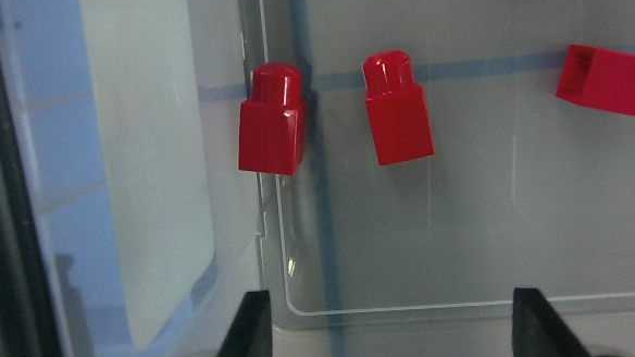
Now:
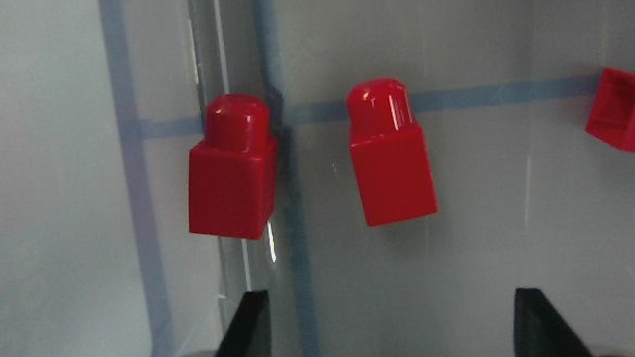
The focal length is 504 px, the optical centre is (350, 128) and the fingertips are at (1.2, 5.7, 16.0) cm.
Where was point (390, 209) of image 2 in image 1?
[397, 151]
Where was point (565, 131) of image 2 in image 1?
[541, 97]
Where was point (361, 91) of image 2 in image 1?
[374, 59]
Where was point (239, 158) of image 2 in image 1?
[279, 110]
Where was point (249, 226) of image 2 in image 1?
[285, 165]
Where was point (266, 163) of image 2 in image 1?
[299, 116]
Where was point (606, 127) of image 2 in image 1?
[572, 92]
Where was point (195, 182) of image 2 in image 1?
[245, 128]
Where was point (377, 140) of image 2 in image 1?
[387, 96]
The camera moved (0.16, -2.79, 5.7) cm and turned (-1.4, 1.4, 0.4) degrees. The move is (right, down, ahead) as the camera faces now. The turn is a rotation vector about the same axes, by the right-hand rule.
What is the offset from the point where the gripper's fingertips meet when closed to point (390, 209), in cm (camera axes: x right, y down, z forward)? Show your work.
Same point in image 1: (397, 151)
Lens distortion: small
Without the rotation = (397, 151) rotated by (1.4, -1.4, -0.4) degrees = (385, 138)
Disparity in y = 138 - 209 = -71 px
Pixels from centre = 138 - 128 = 10 px
Depth = (focal length × move down - pixels from centre × move ahead) / disparity = (504 × (-2.79) - 10 × 5.7) / (-71) = (-1406.16 - 57) / (-71) = -1463.16 / (-71) = 20.6 cm
Right of the camera = (x - centre x) × depth / focal length = (390 - 350) × 20.6 / 504 = 1.6 cm
Down from the camera = (y - centre y) × depth / focal length = (209 - 128) × 20.6 / 504 = 3.3 cm
Offset = (right, down, depth) - fingertips = (1.6, 3.3, 20.6) - (1.2, 5.7, 16.0) = (0.4, -2.4, 4.6) cm
Between the fingers? no
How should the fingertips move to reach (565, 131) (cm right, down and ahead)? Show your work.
Same point in image 1: (541, 97)
Lens distortion: small
Without the rotation = (541, 97) rotated by (1.4, -1.4, -0.4) degrees = (527, 84)
Disparity in y = 84 - 131 = -47 px
Pixels from centre = 84 - 128 = -44 px
Depth = (focal length × move down - pixels from centre × move ahead) / disparity = (504 × (-2.79) - (-44) × 5.7) / (-47) = (-1406.16 - (-250.8)) / (-47) = -1155.36 / (-47) = 24.6 cm
Right of the camera = (x - centre x) × depth / focal length = (565 - 350) × 24.6 / 504 = 10.5 cm
Down from the camera = (y - centre y) × depth / focal length = (131 - 128) × 24.6 / 504 = 0.1 cm
Offset = (right, down, depth) - fingertips = (10.5, 0.1, 24.6) - (1.2, 5.7, 16.0) = (9.3, -5.6, 8.6) cm
Between the fingers? no
